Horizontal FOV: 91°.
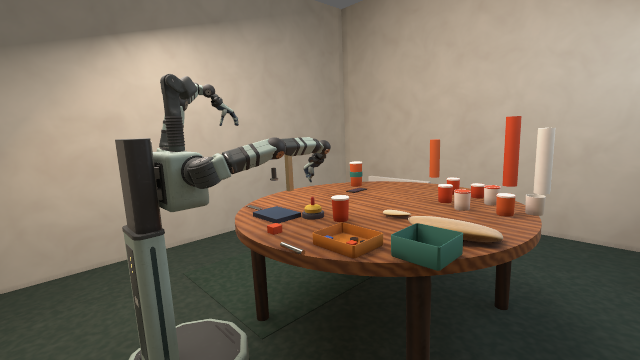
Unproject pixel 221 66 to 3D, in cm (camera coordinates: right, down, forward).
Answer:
(-113.3, -130.5, 359.5)

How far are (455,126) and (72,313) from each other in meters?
4.073

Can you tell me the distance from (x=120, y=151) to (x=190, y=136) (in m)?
2.410

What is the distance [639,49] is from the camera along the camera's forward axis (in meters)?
2.611

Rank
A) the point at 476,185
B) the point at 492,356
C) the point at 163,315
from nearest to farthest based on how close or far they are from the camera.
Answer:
the point at 163,315 → the point at 492,356 → the point at 476,185

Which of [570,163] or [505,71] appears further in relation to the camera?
[505,71]

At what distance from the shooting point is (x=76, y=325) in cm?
204.8

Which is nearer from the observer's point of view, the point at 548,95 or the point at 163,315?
the point at 163,315

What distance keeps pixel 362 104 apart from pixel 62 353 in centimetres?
425.1

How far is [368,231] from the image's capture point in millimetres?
1257

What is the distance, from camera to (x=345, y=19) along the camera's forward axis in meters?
4.785

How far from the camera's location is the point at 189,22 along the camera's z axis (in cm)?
331.2

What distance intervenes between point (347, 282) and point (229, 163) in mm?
1647

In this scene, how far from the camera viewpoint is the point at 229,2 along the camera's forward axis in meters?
3.591

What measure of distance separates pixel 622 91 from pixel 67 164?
15.997ft

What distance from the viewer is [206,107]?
351.8 cm

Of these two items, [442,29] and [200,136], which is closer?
[200,136]

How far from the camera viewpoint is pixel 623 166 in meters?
2.782

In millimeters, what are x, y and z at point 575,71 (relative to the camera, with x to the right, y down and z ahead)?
(2392, -1016, 2927)

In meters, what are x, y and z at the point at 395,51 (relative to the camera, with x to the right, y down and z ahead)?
(1.026, -1.747, 4.249)

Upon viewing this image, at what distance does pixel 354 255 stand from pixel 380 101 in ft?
12.452

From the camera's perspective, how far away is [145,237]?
3.720ft

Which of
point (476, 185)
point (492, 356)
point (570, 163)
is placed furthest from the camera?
point (570, 163)
